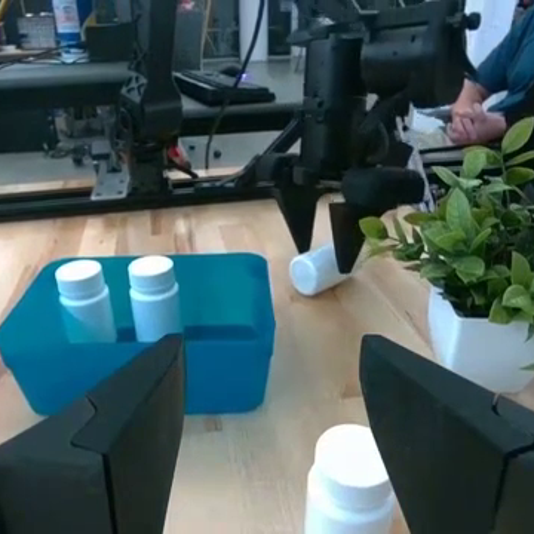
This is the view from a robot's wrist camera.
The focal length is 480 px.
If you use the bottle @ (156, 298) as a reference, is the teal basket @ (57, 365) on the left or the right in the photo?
left
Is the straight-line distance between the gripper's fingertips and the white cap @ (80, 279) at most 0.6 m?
yes
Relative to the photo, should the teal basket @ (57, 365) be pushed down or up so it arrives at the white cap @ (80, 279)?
up
